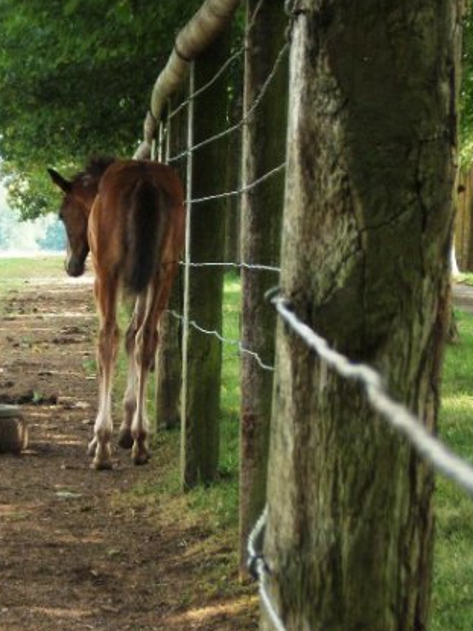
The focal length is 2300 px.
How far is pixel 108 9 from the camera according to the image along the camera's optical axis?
83.3 feet

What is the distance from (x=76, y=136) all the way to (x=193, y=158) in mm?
27455

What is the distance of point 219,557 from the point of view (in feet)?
34.8

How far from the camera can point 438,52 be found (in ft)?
13.4

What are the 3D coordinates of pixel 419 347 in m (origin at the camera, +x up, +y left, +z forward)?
(-0.06, -0.32, 4.03)

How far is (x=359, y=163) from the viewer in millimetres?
4093

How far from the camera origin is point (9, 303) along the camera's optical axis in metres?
48.4

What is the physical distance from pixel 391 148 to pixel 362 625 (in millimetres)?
844

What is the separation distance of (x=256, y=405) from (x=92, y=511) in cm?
385

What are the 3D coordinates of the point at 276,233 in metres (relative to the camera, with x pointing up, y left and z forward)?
(0.35, -0.17, 9.81)

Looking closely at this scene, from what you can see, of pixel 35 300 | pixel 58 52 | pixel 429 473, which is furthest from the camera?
pixel 35 300

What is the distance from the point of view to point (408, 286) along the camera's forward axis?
13.2 ft

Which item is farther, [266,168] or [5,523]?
[5,523]

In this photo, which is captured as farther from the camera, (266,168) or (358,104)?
(266,168)

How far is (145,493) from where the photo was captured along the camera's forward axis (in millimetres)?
13832

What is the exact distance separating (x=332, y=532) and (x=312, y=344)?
412 mm

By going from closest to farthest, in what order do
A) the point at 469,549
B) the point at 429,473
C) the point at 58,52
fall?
1. the point at 429,473
2. the point at 469,549
3. the point at 58,52

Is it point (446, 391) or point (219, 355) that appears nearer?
point (219, 355)

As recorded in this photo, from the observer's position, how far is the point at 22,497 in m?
13.7

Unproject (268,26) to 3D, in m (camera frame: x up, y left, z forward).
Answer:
(1.24, -0.14, 9.88)

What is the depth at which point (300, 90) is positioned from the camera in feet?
14.2

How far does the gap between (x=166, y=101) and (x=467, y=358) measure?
5.03 meters

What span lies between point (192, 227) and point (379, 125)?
32.5ft
